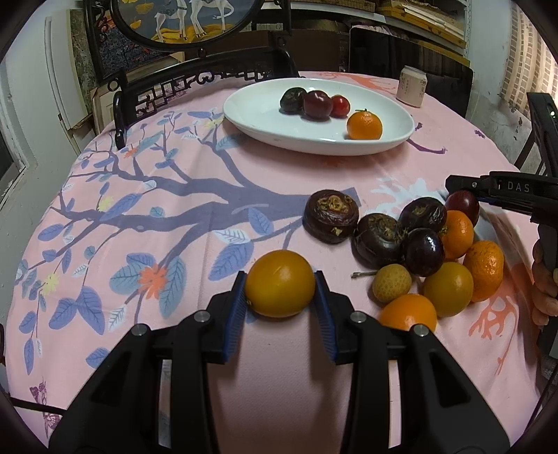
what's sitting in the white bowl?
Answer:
some dark fruit and an orange one
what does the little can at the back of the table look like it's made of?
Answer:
It looks like metal.
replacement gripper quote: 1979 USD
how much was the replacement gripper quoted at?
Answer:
It was quoted at 1979 USD.
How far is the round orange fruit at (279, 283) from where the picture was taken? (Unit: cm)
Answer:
10.0 centimeters.
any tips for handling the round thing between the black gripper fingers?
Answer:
Squeeze it only lightly, since it looks like soft fruit that could bruise.
